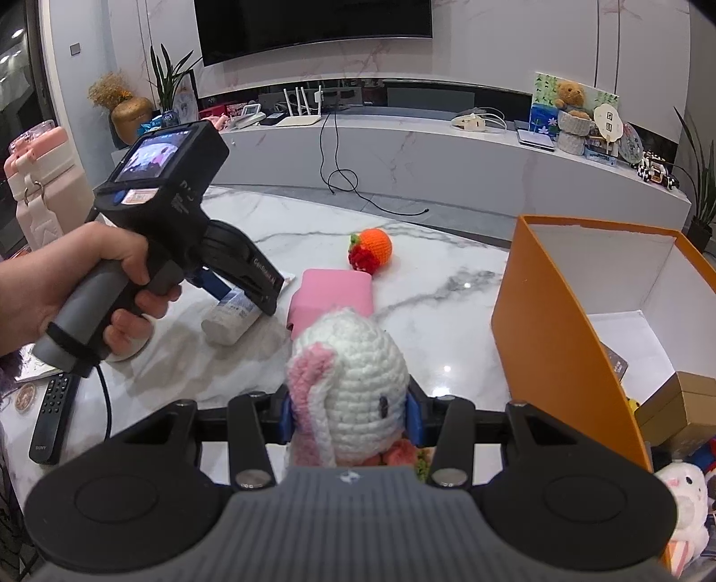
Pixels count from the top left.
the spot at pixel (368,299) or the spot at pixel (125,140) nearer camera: The spot at pixel (368,299)
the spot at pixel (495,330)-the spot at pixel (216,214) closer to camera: The spot at pixel (495,330)
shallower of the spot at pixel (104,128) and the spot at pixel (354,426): The spot at pixel (354,426)
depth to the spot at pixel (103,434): 0.229 meters
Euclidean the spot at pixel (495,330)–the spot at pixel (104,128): 2.793 meters
